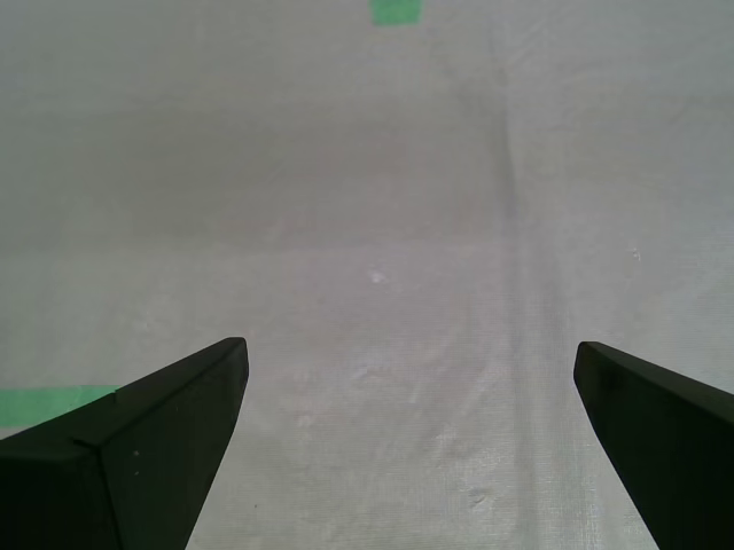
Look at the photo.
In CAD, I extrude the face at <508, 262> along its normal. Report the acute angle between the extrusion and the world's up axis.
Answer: 0 degrees
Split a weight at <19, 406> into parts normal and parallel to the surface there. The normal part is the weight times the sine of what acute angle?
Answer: 90 degrees
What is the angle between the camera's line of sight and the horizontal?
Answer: 84 degrees
